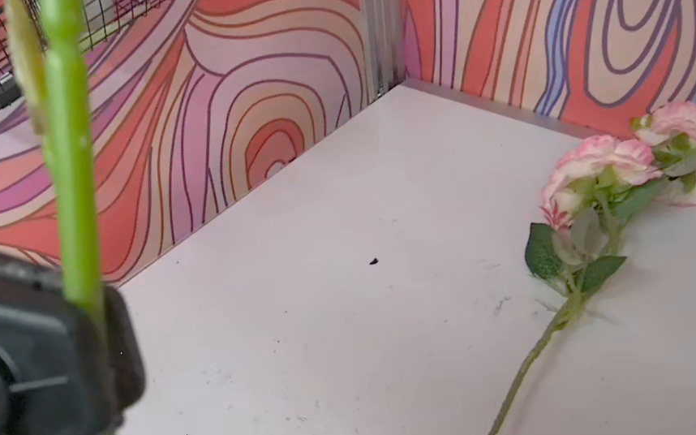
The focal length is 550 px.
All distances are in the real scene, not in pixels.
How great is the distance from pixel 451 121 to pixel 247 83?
0.242 m

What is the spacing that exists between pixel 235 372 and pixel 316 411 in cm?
8.4

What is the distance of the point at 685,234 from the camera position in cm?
54.9

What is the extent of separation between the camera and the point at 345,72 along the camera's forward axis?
0.809m

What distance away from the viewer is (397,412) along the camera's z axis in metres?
0.441

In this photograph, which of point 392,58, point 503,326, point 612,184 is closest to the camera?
point 503,326

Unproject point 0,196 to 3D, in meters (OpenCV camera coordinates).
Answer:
(-0.368, -0.028, 0.518)

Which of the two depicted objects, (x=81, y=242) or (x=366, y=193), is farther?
(x=366, y=193)

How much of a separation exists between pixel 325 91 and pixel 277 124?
8.3 cm

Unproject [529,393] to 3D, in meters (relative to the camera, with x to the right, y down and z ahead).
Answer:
(0.125, 0.123, 0.447)

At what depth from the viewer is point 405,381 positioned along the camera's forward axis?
46.2 cm

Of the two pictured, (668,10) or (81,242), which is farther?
(668,10)

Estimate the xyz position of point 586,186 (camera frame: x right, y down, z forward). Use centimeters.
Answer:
(18.1, -1.8, 54.1)

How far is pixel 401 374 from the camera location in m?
0.466

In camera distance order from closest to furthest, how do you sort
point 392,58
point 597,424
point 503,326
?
point 597,424
point 503,326
point 392,58

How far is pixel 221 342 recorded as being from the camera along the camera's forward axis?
1.670ft

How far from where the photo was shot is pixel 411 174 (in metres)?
0.657

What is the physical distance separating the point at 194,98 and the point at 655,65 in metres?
0.438

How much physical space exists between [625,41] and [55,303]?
65.4cm

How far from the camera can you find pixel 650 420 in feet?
1.401

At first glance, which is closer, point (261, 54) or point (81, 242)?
point (81, 242)

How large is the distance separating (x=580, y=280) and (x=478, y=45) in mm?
339

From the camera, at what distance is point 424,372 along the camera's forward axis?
1.528 feet
